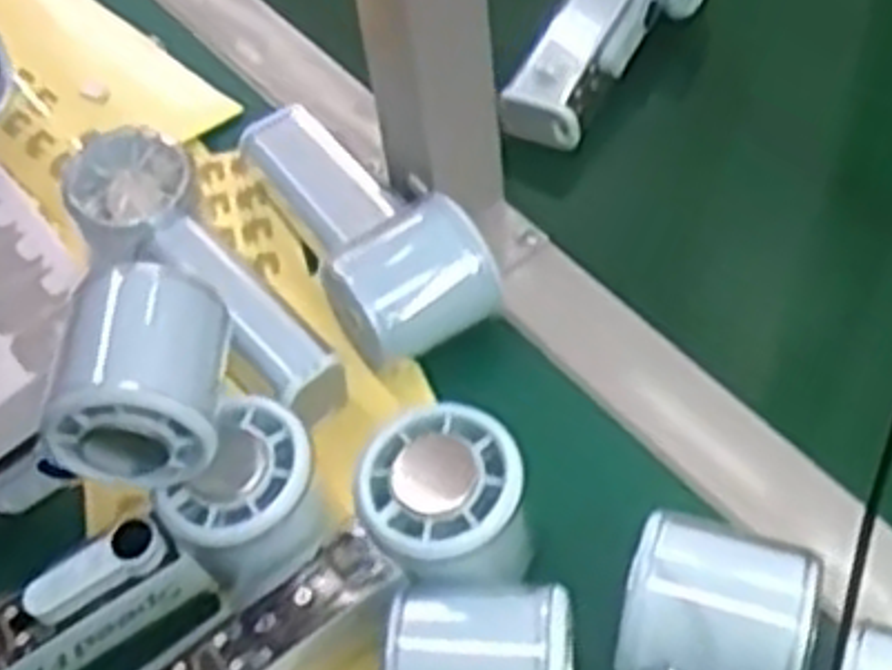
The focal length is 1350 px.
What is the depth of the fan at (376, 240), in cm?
57.4
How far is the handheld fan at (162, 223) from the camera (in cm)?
55.1
